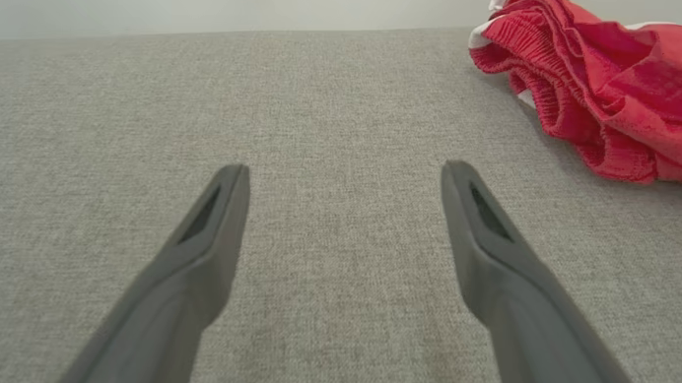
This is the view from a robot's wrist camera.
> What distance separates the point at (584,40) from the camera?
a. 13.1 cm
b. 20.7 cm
b
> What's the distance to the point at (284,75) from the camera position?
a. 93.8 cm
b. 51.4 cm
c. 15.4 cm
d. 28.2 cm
d
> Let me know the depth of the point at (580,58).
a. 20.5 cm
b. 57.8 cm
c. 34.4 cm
a
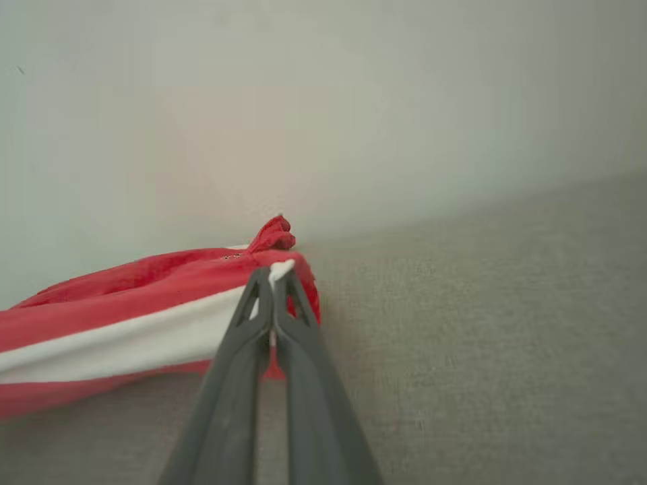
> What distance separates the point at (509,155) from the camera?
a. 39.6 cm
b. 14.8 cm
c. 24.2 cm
a
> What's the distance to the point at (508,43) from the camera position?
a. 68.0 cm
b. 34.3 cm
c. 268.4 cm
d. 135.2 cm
b
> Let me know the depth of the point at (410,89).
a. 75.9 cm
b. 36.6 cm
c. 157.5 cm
b
